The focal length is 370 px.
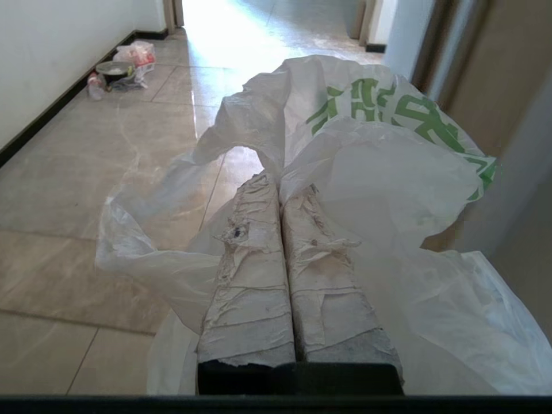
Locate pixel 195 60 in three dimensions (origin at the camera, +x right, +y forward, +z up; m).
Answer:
(-0.439, 1.974, 0.791)

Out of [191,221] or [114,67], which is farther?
[114,67]

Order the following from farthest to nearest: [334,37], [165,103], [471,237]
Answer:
[334,37], [165,103], [471,237]

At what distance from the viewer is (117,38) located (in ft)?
6.47

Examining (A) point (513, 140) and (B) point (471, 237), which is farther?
(B) point (471, 237)

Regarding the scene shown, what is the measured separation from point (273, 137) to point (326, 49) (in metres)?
2.21

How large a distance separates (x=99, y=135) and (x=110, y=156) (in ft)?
0.53

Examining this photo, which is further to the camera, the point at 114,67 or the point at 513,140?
the point at 114,67

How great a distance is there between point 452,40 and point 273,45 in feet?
6.50

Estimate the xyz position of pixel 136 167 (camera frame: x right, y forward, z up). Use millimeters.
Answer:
(-487, 1259, 137)

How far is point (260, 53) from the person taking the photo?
2.08m

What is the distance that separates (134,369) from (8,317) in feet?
1.13

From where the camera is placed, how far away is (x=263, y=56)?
2.06 metres

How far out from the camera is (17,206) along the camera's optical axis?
1081 millimetres

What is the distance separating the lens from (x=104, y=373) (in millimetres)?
743

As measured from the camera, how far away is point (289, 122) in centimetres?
19.4

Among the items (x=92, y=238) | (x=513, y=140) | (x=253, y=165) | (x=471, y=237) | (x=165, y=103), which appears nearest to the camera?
(x=513, y=140)

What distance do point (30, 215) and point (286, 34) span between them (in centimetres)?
187.4

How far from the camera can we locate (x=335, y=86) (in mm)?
199

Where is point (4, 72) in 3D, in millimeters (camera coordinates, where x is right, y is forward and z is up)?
(-943, 1208, 469)

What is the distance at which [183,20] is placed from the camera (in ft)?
7.60

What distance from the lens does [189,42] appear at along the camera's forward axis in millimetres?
2162

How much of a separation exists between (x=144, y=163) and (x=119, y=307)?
0.59 m
